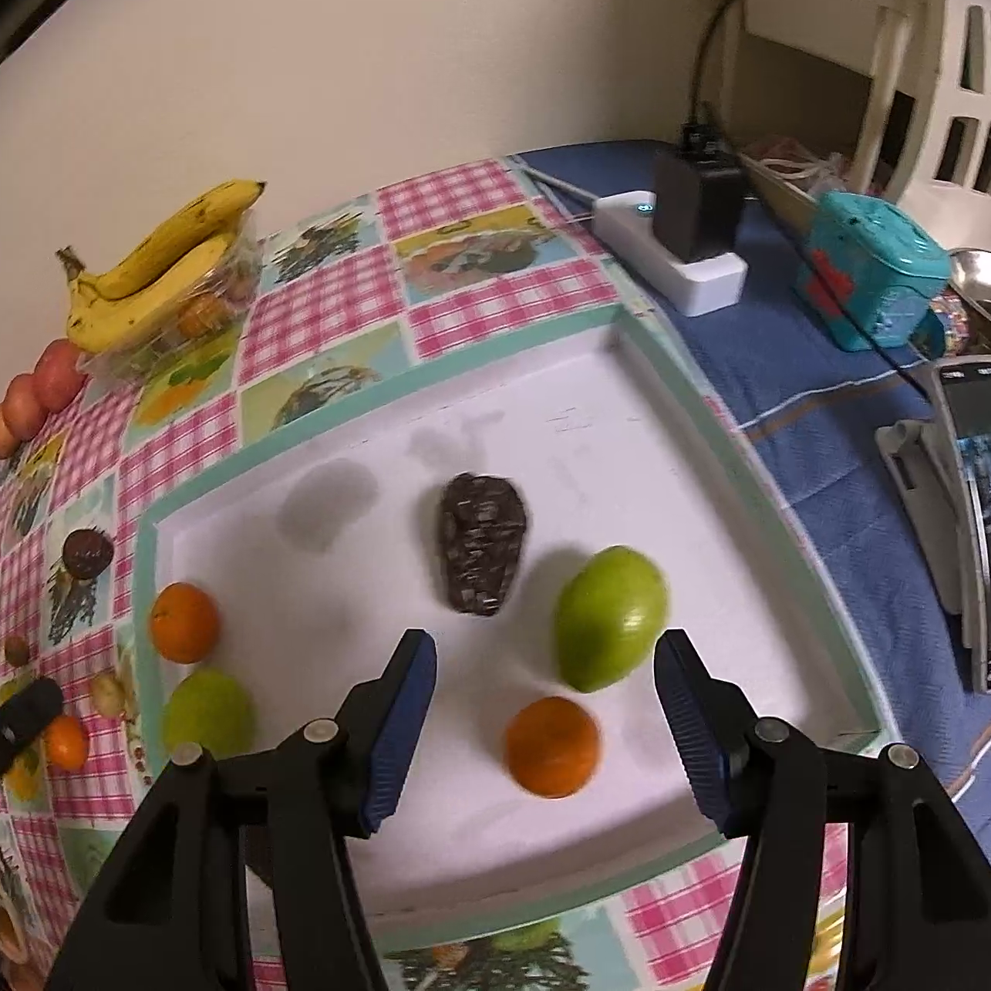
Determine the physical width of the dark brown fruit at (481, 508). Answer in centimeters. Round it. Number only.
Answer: 3
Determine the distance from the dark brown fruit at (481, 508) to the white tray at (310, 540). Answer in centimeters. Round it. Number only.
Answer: 10
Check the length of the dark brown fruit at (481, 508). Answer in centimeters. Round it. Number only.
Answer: 5
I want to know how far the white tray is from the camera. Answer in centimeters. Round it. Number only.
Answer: 21
